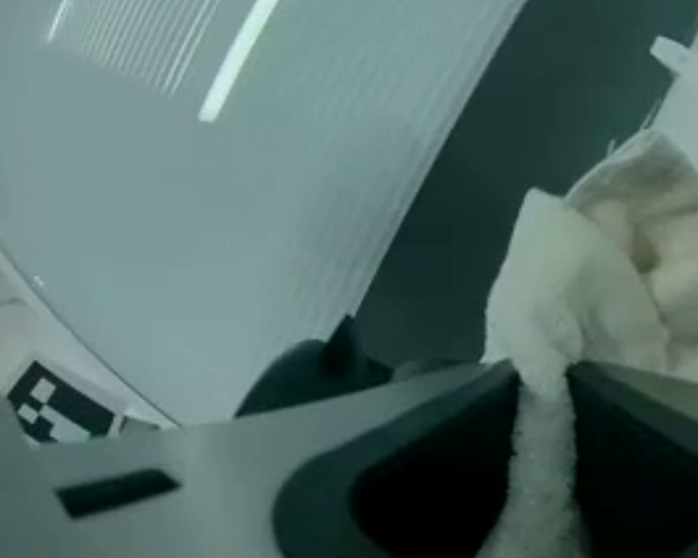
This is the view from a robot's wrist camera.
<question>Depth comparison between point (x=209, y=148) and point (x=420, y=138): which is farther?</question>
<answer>Point (x=209, y=148)</answer>
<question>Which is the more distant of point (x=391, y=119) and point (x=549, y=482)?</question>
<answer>Point (x=391, y=119)</answer>
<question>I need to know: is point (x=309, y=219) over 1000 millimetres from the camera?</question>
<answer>Nope</answer>
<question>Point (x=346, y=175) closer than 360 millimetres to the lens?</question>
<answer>Nope</answer>
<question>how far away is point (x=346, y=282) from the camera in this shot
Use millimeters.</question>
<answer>About 671 millimetres</answer>
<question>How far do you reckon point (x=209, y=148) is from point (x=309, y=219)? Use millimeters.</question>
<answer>About 215 millimetres</answer>
